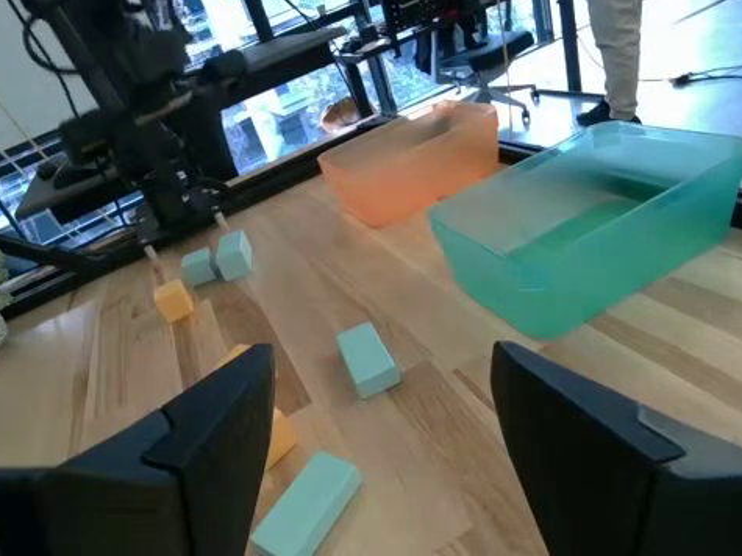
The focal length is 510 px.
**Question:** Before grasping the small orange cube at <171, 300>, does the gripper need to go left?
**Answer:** Yes

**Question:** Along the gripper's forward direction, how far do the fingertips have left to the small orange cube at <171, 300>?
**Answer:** 37.9 cm

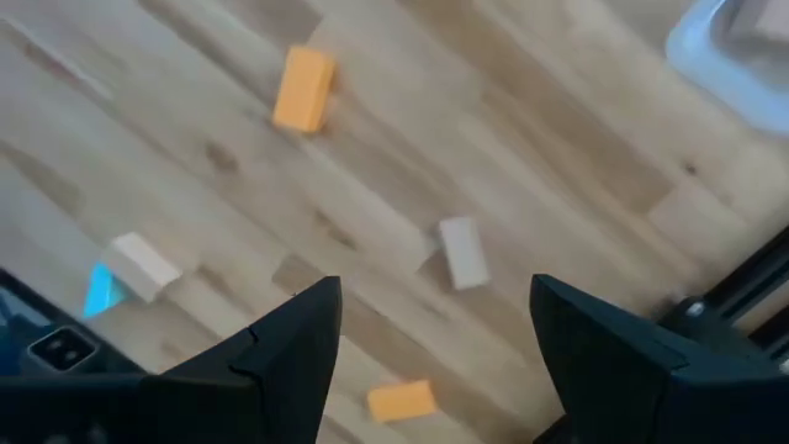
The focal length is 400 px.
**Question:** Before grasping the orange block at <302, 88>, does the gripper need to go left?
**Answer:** Yes

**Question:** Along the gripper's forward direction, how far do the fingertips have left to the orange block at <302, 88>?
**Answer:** 22.9 cm

